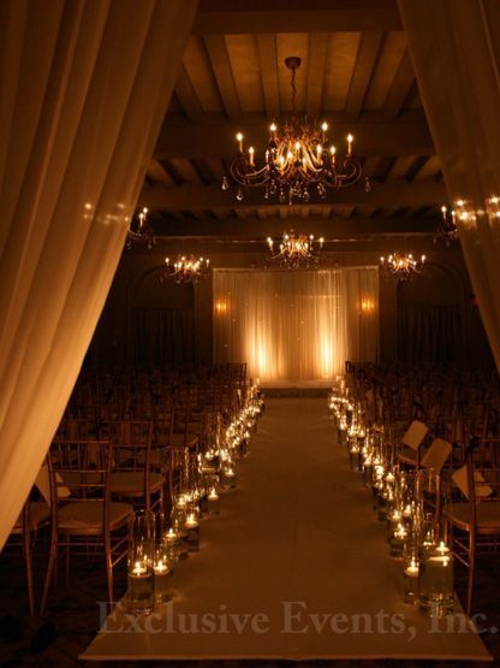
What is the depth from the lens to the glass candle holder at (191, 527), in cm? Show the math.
Edges: (191, 509), (192, 551)
Physical span parallel to the image plane ≈ 30.7 cm
Span in pixels = sqrt((192 - 191)^2 + (551 - 509)^2) = 42 px
Focal length ≈ 670 px
Depth = focal length * physical span / span in pixels = 670 * 30.7 / 42 = 489.7 cm
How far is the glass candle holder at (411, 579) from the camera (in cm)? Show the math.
Edges: (411, 556), (411, 603)
Physical span parallel to the image plane ≈ 27.8 cm
Span in pixels = 603 - 556 = 47 px
Depth = focal length * physical span / span in pixels = 670 * 27.8 / 47 = 396.3 cm
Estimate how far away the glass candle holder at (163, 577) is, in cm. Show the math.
Edges: (161, 545), (164, 602)
Physical span parallel to the image plane ≈ 34.1 cm
Span in pixels = sqrt((164 - 161)^2 + (602 - 545)^2) = 57 px
Depth = focal length * physical span / span in pixels = 670 * 34.1 / 57 = 400.8 cm
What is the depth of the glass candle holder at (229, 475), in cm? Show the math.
Edges: (228, 461), (228, 489)
Physical span parallel to the image plane ≈ 28.7 cm
Span in pixels = 489 - 461 = 28 px
Depth = focal length * physical span / span in pixels = 670 * 28.7 / 28 = 686.8 cm
